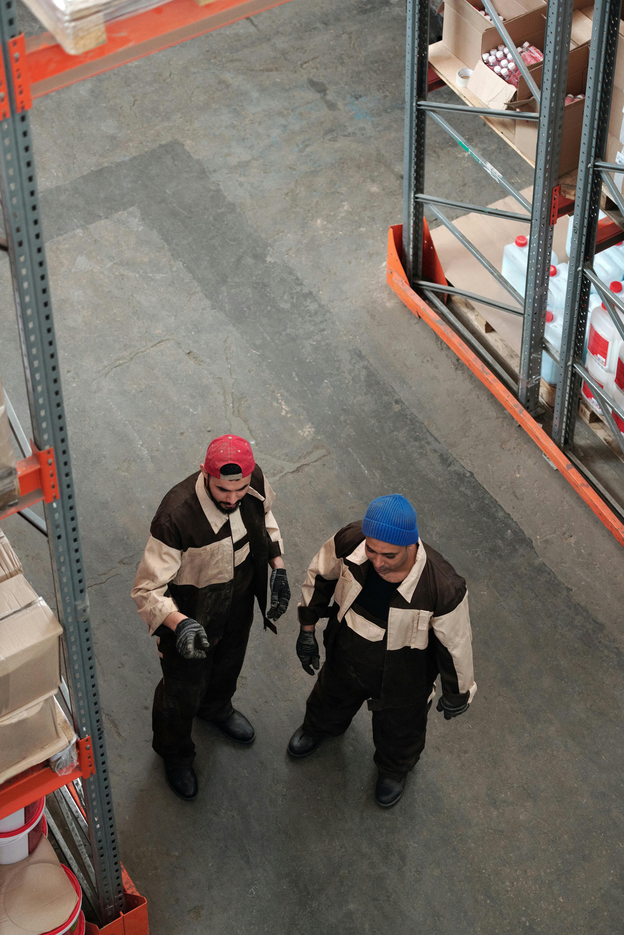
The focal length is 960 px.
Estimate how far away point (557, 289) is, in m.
6.582
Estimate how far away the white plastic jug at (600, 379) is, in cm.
637.9
